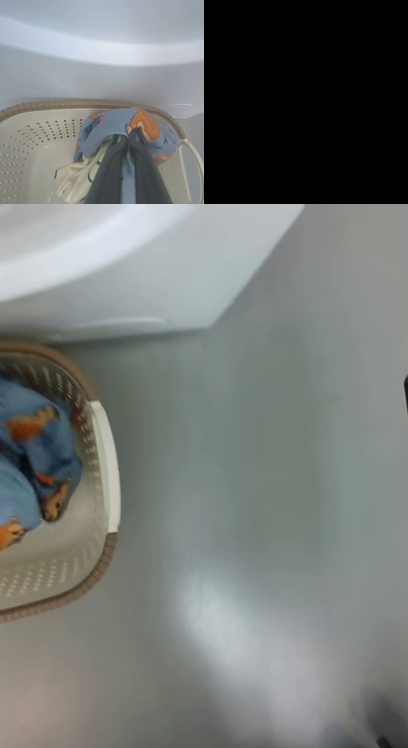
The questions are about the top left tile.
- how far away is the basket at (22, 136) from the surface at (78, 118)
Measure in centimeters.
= 8.6
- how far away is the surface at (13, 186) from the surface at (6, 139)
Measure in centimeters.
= 8.6
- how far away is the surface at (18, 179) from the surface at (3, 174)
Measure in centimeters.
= 3.4
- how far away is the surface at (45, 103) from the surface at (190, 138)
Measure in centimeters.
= 36.9
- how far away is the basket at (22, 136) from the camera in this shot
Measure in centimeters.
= 22.9
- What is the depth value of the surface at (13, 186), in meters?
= 0.238
